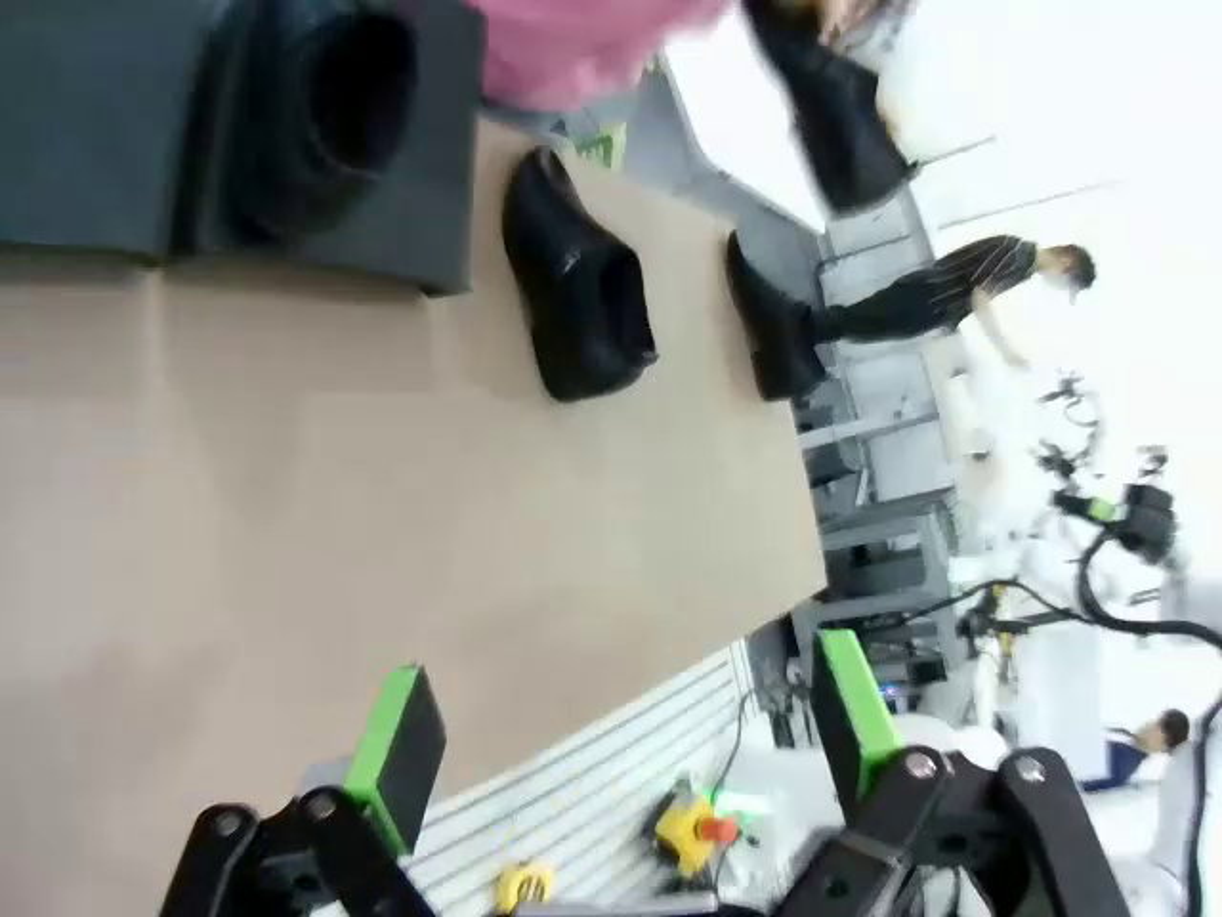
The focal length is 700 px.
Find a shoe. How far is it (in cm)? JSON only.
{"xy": [579, 276], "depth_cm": 58.7}
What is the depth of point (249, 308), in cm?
41.4
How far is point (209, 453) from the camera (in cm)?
37.7
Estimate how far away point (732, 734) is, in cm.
99.4
